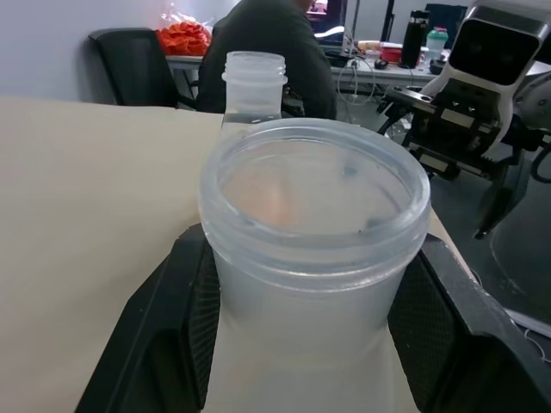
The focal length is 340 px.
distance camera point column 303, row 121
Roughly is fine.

approximately 9cm

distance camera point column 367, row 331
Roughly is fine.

approximately 8cm

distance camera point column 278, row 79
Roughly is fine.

approximately 22cm

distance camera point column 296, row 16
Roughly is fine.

approximately 87cm

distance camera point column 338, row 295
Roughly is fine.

approximately 7cm

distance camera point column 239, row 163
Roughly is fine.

approximately 9cm

